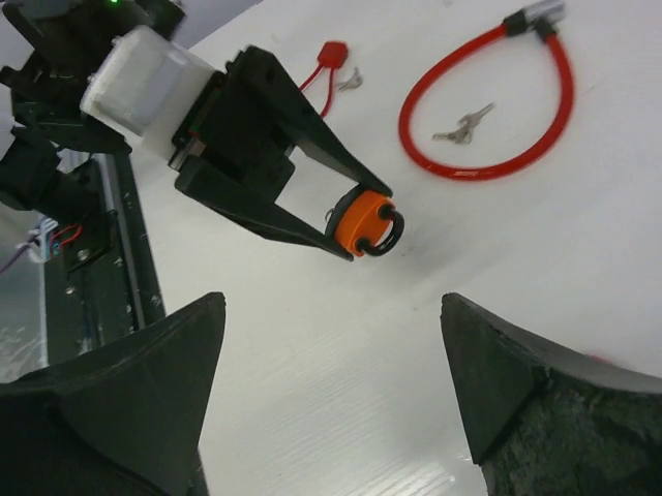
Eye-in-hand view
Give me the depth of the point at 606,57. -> 40.9 centimeters.
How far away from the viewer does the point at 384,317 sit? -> 36.6 centimeters.
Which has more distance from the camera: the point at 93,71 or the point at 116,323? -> The point at 116,323.
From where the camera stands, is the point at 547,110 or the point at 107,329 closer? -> The point at 547,110.
